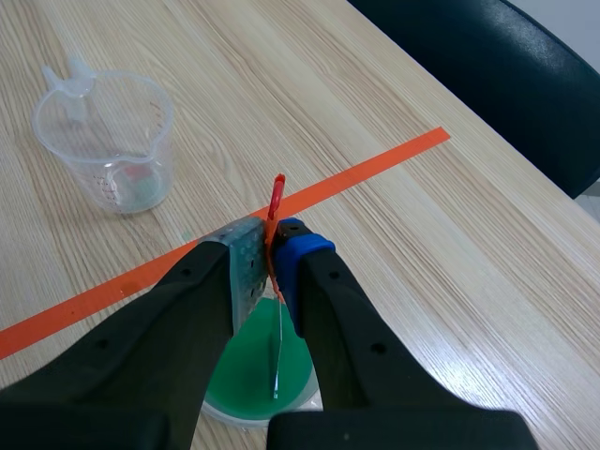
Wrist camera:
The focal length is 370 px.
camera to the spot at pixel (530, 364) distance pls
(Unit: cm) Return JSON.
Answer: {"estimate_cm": 30.7}
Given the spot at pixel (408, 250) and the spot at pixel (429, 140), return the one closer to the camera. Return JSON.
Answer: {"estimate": "spot at pixel (408, 250)"}
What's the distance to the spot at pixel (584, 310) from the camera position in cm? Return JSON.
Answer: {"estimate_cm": 34.1}
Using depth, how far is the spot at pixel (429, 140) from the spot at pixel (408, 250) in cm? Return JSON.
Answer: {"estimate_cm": 15.3}
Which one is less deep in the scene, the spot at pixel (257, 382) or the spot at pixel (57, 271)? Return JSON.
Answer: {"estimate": "spot at pixel (257, 382)"}
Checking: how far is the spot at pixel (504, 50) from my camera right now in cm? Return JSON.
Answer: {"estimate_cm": 46.1}
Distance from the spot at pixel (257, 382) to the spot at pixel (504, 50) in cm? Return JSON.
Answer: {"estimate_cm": 48.5}
